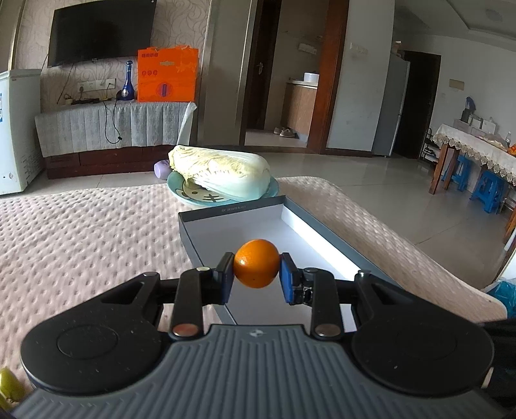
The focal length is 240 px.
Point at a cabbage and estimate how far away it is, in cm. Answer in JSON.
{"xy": [241, 176], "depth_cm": 38.9}
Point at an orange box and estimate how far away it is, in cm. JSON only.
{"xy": [167, 72], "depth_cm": 134.1}
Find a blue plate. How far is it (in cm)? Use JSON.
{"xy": [201, 195], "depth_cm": 43.5}
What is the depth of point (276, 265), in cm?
13.9
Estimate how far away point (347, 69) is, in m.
2.226
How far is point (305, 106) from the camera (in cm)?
300.2
